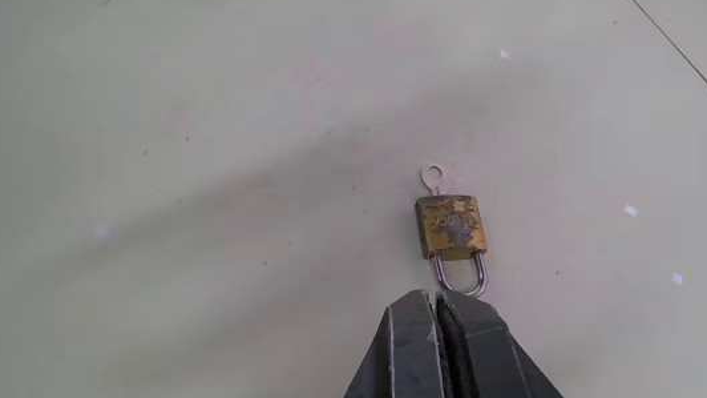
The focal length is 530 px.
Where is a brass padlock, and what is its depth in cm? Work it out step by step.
Location: (452, 234)
Edge pixels: (420, 238), (481, 225)
Size in the image = √((481 − 420)² + (238 − 225)²) = 62 px
Actual size ≈ 2.1 cm
Distance = focal length × actual size / size in the image = 530 × 2.1 / 62 = 18.0 cm
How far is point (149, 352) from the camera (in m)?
0.14
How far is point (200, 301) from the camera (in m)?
0.15
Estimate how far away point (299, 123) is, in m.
0.19
